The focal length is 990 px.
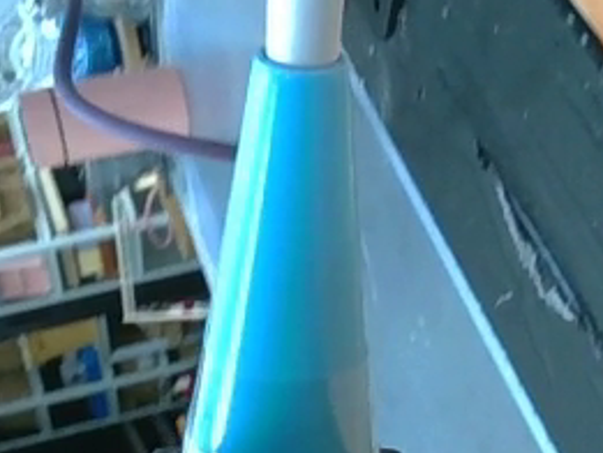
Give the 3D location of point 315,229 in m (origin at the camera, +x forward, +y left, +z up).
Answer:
(0.098, -0.001, -0.001)

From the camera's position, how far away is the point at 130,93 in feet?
2.696

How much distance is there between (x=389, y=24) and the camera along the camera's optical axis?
0.381 metres

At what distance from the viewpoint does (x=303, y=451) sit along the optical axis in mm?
103

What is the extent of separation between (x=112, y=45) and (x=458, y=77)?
669mm

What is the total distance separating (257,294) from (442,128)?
0.272 m

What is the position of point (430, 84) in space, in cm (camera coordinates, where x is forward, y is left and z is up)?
(36.4, -4.6, 5.0)

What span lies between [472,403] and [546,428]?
6.1 cm

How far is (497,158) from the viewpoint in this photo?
328mm

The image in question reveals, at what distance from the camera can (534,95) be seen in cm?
30.3

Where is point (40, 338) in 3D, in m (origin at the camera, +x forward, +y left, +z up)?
(4.418, 1.178, -0.509)

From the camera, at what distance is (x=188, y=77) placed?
0.816 metres

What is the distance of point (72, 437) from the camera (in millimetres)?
4545

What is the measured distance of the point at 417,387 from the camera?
445mm

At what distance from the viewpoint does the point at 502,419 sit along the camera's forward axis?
1.188 ft
